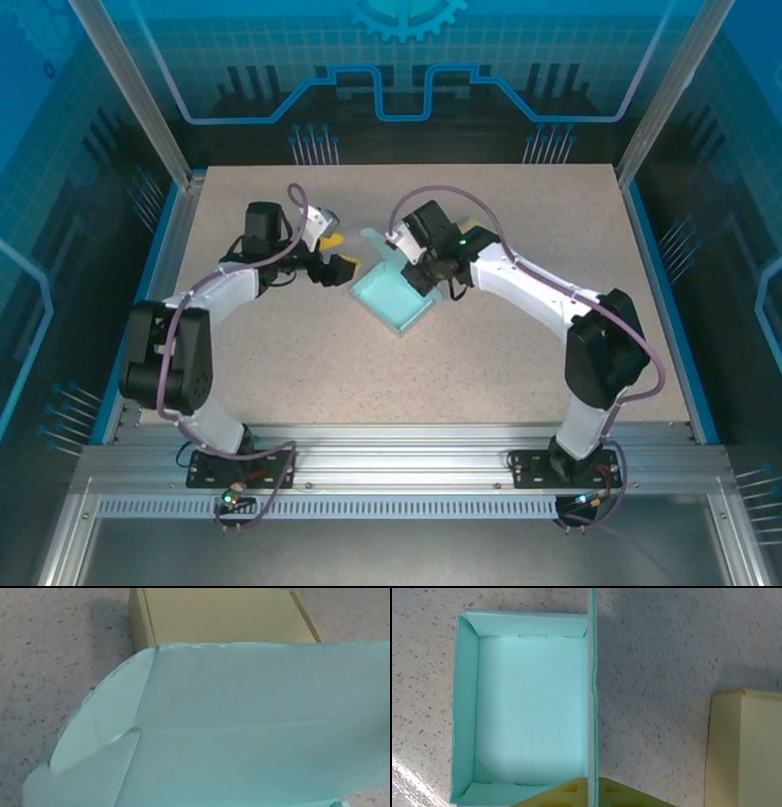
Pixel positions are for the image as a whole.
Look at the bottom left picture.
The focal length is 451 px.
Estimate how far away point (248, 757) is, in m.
0.179
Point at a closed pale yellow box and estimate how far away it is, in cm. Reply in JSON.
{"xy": [213, 615], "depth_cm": 36.5}
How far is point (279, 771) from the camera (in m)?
0.198
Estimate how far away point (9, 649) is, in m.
0.353
